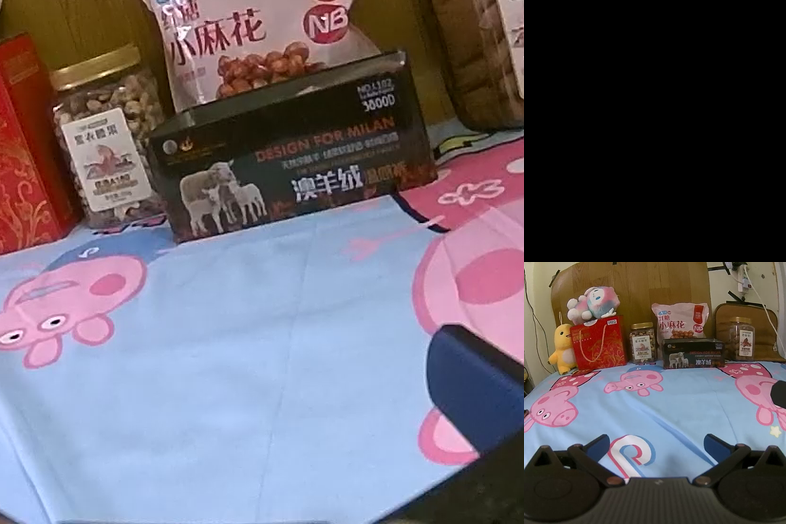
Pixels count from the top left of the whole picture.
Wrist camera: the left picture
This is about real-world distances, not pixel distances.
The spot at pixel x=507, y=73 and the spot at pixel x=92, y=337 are 354 mm apart.
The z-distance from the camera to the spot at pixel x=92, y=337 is 413 mm.
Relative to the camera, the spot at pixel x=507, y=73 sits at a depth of 502 mm.
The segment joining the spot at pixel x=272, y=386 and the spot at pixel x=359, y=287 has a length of 82 mm.
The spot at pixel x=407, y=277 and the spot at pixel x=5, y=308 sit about 301 mm from each other.
